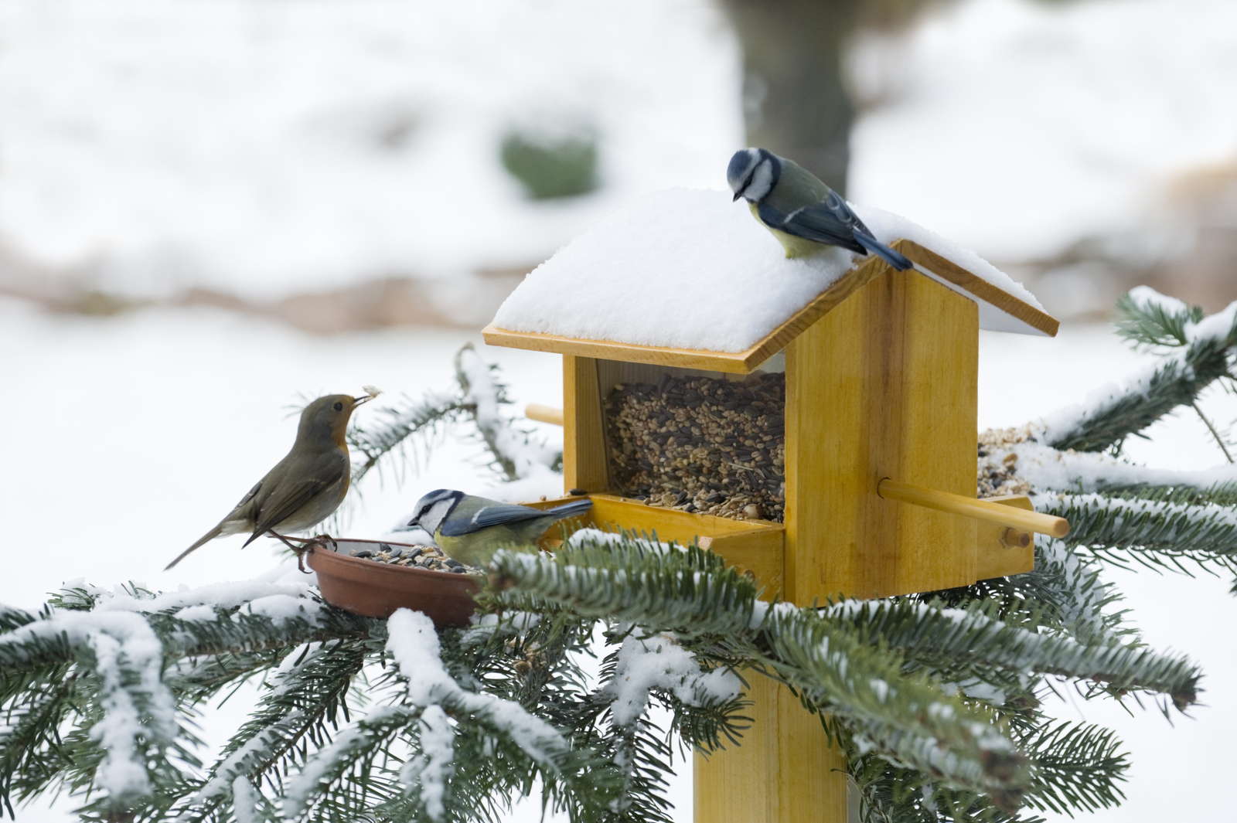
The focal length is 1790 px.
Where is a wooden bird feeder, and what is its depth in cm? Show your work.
Pixel: (835, 484)
Edge pixels: (721, 820), (900, 241)
Size in the image = √((900 − 721)² + (820 − 241)²) = 606 px
Actual size ≈ 32.8 cm
Distance = focal length × actual size / size in the image = 1790 × 32.8 / 606 = 96.9 cm
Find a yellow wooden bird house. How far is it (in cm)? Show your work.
Pixel: (816, 404)
Edge pixels: (519, 290), (1059, 523)
Size in the image = √((1059 − 519)² + (523 − 290)²) = 588 px
Actual size ≈ 32.1 cm
Distance = focal length × actual size / size in the image = 1790 × 32.1 / 588 = 97.7 cm
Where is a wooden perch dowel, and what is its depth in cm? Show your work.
Pixel: (972, 507)
Edge pixels: (876, 487), (1069, 529)
Size in the image = √((1069 − 876)² + (529 − 487)²) = 198 px
Actual size ≈ 10.0 cm
Distance = focal length × actual size / size in the image = 1790 × 10.0 / 198 = 90.4 cm
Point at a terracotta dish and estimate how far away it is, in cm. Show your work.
Pixel: (390, 585)
Edge pixels: (306, 560), (475, 606)
Size in the image = √((475 − 306)² + (606 − 560)²) = 175 px
Actual size ≈ 8.7 cm
Distance = focal length × actual size / size in the image = 1790 × 8.7 / 175 = 89.0 cm
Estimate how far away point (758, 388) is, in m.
1.01
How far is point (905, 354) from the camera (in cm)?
97.3
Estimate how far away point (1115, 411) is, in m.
1.21
